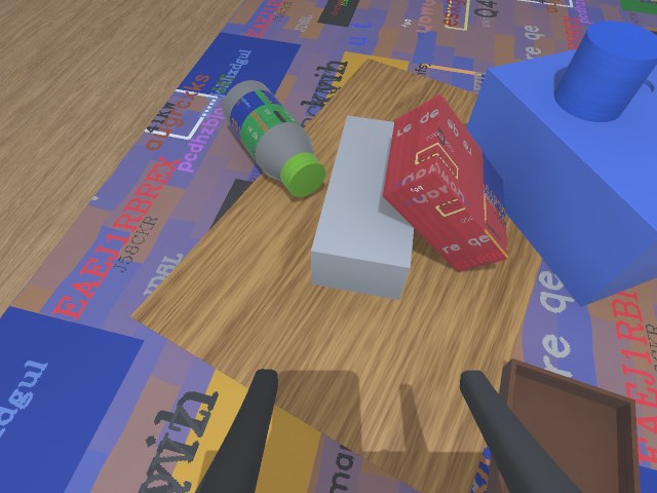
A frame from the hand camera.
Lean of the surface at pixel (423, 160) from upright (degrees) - 46°
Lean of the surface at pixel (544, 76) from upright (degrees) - 90°
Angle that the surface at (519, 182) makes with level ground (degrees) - 90°
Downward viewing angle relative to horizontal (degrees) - 55°
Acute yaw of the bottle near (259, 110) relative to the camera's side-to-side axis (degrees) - 58°
